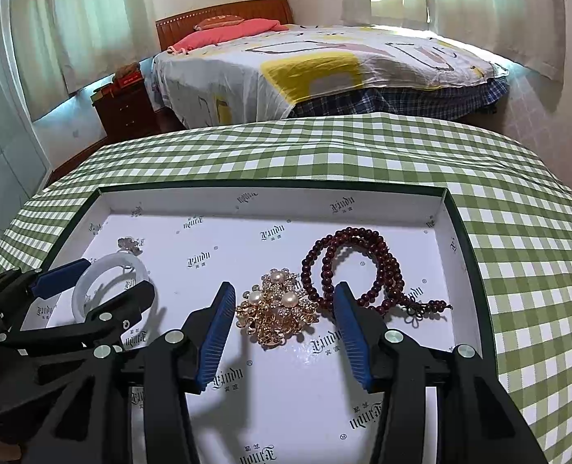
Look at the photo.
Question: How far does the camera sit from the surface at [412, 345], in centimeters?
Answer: The surface at [412, 345] sits about 6.6 centimeters away.

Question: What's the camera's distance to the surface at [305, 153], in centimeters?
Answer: It's 24.6 centimeters away.

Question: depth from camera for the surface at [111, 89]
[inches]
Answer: Somewhere near 54.5 inches.

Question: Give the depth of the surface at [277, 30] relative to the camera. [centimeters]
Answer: 157.3 centimeters from the camera.

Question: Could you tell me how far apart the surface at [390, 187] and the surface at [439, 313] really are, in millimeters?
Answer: That's roughly 91 millimeters.

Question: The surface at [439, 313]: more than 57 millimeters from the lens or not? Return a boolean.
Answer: True

